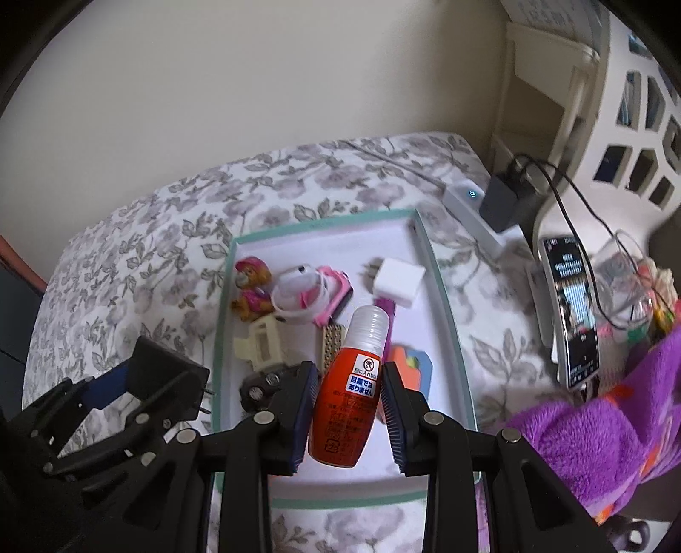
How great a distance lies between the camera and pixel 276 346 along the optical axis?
0.228m

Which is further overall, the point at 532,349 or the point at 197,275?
the point at 197,275

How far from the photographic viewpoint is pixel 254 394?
0.191m

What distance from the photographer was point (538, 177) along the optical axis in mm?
320

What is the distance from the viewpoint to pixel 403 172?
0.367 metres

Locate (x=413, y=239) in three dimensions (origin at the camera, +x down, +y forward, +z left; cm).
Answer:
(-7.3, 30.3, -8.2)

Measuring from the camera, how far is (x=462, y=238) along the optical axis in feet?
0.980

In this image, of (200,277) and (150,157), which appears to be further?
(150,157)

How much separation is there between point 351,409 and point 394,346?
15.1 cm

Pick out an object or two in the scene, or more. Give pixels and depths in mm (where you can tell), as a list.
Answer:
- white plug cube (398, 278): 249 mm
- cream clip (261, 343): 237 mm
- shallow tray (442, 297): 242 mm
- red glue bottle (346, 409): 101 mm
- white power strip (472, 208): 283 mm
- phone (573, 307)

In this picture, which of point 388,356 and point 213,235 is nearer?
point 388,356

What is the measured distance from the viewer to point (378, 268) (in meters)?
0.289

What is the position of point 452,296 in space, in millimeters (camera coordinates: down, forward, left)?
(-4, 265, -115)

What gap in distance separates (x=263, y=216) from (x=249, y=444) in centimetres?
34.7

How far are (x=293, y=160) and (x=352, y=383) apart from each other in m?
0.437

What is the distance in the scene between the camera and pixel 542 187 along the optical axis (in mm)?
306

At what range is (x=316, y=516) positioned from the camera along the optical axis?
0.178 meters

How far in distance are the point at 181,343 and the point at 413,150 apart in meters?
0.469
